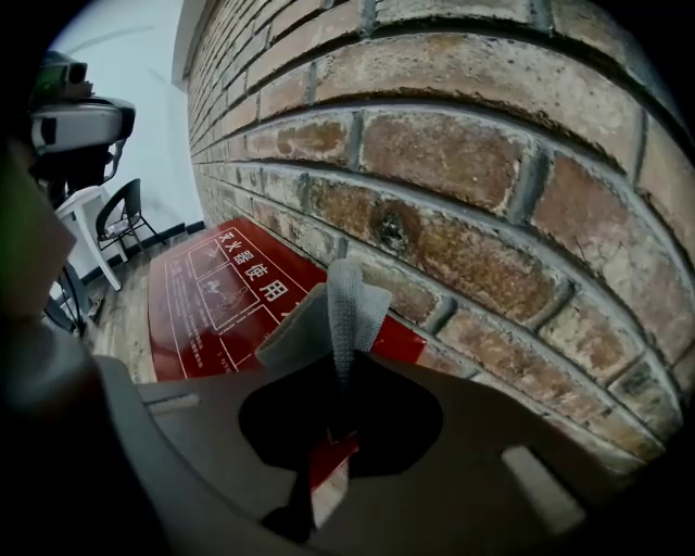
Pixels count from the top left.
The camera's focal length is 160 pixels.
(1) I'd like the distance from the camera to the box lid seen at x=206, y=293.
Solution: That's 5.5 inches.
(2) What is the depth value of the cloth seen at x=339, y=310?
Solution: Somewhere near 3.9 inches.
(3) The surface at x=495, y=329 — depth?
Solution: About 3.8 inches.
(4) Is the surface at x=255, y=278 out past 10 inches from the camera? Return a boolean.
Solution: False
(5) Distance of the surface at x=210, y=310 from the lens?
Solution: Looks like 5.0 inches.
